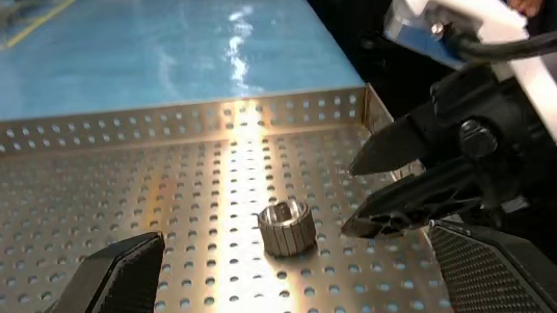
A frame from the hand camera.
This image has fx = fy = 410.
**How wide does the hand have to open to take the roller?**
3.4 cm

